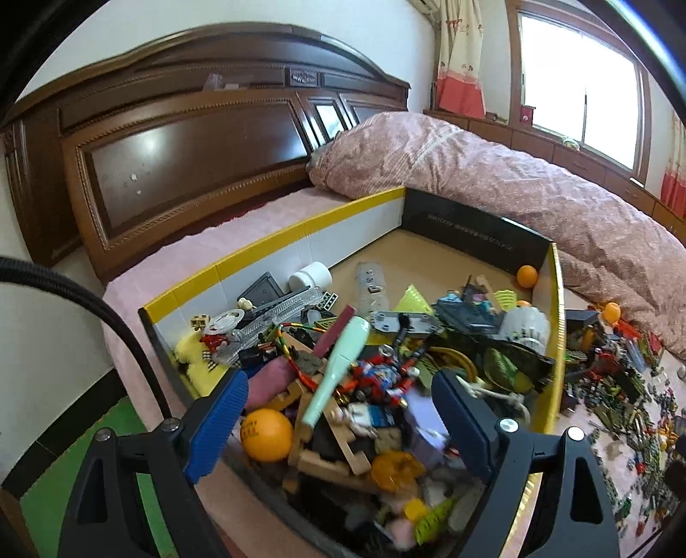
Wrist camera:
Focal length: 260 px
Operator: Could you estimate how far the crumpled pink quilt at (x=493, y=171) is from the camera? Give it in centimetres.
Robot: around 49.7 centimetres
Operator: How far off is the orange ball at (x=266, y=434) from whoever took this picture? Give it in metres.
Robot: around 0.151 metres
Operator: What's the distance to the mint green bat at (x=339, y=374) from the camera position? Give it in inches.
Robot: around 6.7 inches
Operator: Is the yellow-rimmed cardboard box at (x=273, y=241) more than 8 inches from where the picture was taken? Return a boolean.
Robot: true
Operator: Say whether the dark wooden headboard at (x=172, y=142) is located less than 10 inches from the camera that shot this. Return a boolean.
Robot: false
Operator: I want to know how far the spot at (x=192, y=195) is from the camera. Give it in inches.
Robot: around 20.2 inches
